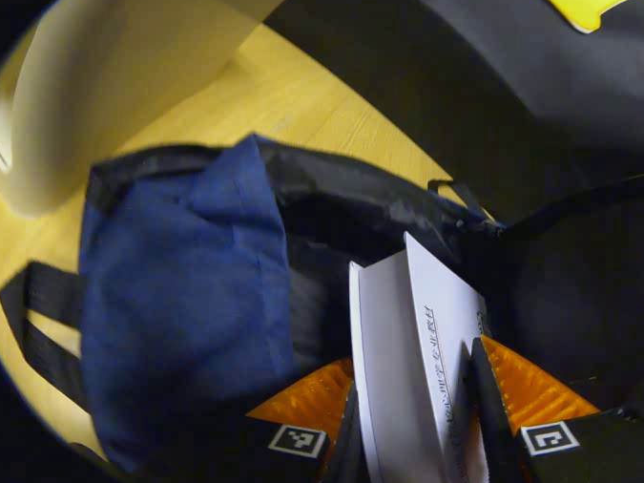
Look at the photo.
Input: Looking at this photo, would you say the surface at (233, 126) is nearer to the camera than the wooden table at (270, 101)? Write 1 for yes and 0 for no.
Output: 1
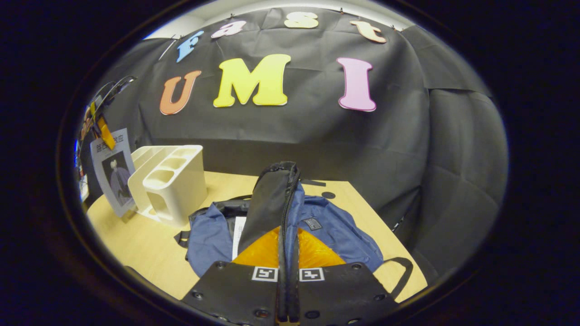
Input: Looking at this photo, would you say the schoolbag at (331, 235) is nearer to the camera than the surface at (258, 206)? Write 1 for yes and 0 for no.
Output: 0
